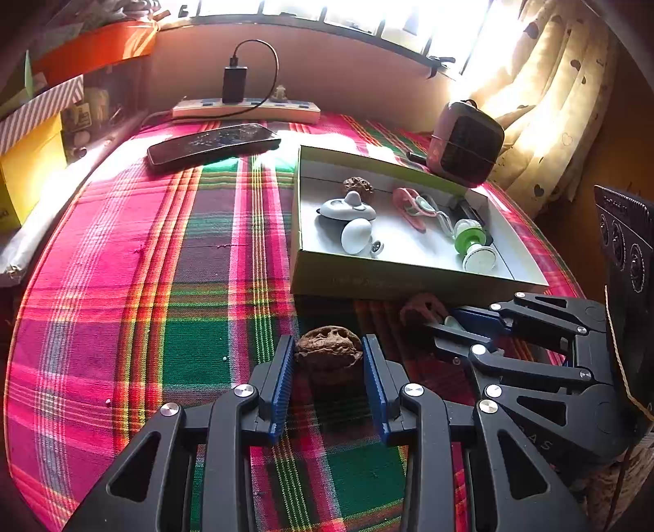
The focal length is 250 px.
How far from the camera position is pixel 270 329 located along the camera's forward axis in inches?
5.23

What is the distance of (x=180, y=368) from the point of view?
0.106 metres

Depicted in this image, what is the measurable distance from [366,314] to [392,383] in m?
0.074

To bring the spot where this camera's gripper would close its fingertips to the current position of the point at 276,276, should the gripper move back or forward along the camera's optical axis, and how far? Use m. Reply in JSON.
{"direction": "forward", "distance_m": 0.026}

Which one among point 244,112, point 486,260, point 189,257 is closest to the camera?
point 189,257

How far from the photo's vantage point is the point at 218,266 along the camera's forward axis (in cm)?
15.1

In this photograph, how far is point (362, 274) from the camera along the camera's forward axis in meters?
0.136

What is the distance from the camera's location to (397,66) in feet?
1.420

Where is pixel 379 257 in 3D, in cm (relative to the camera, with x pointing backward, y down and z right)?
(-18.7, -1.6, 3.9)

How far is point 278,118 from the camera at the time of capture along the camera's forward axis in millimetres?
354

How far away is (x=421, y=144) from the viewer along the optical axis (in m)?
0.473

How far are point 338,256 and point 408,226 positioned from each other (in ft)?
0.422

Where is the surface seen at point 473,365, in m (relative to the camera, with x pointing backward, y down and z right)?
(-0.102, 0.042, 0.071)

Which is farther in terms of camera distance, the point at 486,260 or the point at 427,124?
the point at 427,124

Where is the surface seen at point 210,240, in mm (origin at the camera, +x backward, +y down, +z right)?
(-162, -27, -81)

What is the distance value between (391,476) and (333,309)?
10.2cm

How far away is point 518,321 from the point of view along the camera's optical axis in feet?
0.391

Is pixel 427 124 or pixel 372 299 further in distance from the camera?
pixel 427 124

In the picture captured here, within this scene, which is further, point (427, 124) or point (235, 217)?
point (427, 124)

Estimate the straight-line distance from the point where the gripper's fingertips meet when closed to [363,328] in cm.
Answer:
2.8

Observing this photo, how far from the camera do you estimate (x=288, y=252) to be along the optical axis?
0.171m

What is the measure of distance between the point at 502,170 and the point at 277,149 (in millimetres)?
783

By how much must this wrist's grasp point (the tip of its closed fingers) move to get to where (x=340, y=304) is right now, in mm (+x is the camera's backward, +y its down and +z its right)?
(-23, -19, 8)

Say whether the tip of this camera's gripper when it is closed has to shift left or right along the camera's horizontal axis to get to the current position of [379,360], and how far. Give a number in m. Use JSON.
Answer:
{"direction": "right", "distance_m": 0.021}

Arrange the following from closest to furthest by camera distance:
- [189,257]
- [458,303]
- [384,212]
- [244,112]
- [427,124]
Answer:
[189,257], [458,303], [384,212], [244,112], [427,124]

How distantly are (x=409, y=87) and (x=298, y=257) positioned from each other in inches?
24.89

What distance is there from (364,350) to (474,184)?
1.232ft
